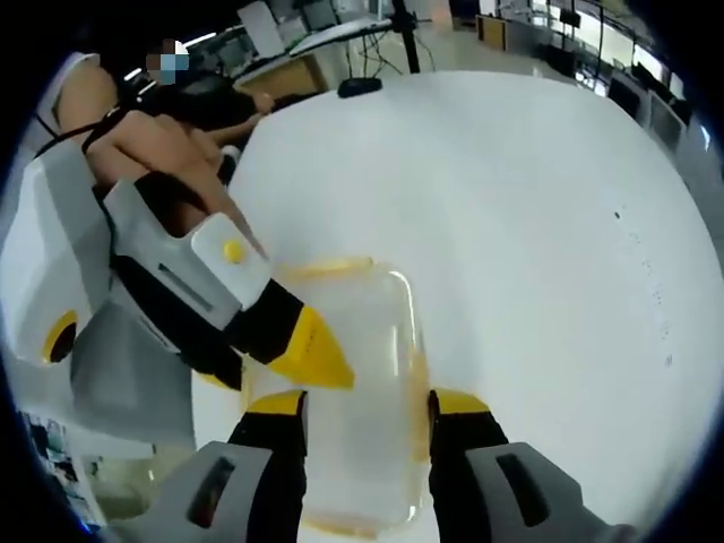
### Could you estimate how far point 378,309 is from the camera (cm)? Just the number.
21.2

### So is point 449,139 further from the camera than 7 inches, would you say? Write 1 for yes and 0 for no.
1

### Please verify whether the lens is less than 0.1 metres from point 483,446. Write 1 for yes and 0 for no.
1

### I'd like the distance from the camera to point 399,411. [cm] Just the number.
17.3

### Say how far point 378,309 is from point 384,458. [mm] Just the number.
134

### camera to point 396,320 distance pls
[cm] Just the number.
20.5

